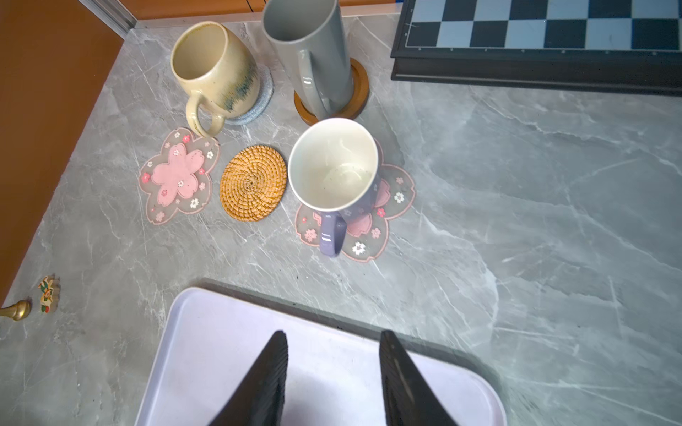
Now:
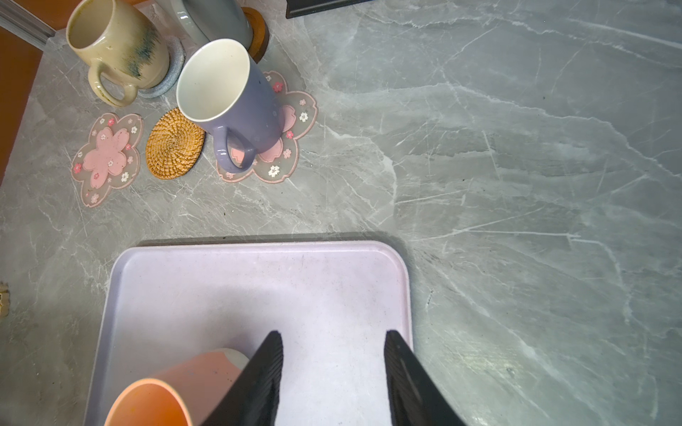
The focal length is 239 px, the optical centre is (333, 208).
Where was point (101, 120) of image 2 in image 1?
[176, 134]
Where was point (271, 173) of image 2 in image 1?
[355, 249]
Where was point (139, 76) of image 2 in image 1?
[230, 109]
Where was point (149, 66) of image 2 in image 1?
[242, 102]
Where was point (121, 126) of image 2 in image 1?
[196, 147]
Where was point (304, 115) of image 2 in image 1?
[400, 195]
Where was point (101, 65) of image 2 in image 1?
[200, 97]
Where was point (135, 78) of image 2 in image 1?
[227, 111]
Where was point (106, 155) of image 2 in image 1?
[177, 173]
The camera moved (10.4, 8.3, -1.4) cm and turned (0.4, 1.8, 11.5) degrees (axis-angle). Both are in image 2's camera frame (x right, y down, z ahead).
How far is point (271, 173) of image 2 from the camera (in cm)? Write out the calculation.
Same point in image 1: (355, 249)
Lens distortion: small
With the camera's turn undone = (355, 249) rotated by (-0.4, -1.8, -11.5) degrees = (355, 246)
Shift in x = 355 − 271 = 84 px
Pixels from centre = 355 − 333 = 22 px
Depth = (focal length × move right − pixels from centre × move ahead) / shift = (239 × 10.4 − 22 × (-1.4)) / 84 = (2485.6 − (-30.8)) / 84 = 2516.4 / 84 = 30.0 cm
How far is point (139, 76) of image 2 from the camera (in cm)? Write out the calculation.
Same point in image 1: (230, 109)
Lens distortion: small, but non-square pixels can throw off triangulation
Estimated depth ≈ 34.3 cm
